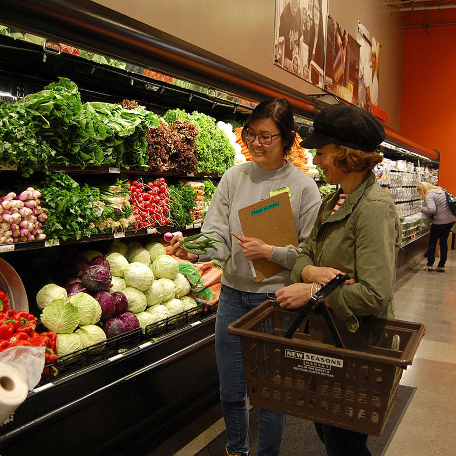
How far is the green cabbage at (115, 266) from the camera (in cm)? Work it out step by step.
Endpoints: (117, 252), (117, 276)
Physical span ≈ 18.2 cm
Apparent span = 276 − 252 = 24 px
Focal length ≈ 500 px
Depth = focal length × physical span / apparent span = 500 × 18.2 / 24 = 379.2 cm
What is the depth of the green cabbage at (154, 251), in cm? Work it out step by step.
Endpoints: (149, 255), (165, 247)
Physical span ≈ 14.9 cm
Apparent span = √((165 − 149)² + (255 − 247)²) = 18 px
Depth = focal length × physical span / apparent span = 500 × 14.9 / 18 = 413.9 cm
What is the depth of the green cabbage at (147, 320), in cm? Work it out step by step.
Endpoints: (139, 325), (156, 319)
Physical span ≈ 13.0 cm
Apparent span = √((156 − 139)² + (325 − 319)²) = 18 px
Depth = focal length × physical span / apparent span = 500 × 13.0 / 18 = 361.1 cm
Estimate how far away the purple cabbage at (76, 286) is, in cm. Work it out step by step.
Endpoints: (65, 288), (83, 283)
Physical span ≈ 12.3 cm
Apparent span = √((83 − 65)² + (288 − 283)²) = 19 px
Depth = focal length × physical span / apparent span = 500 × 12.3 / 19 = 323.7 cm
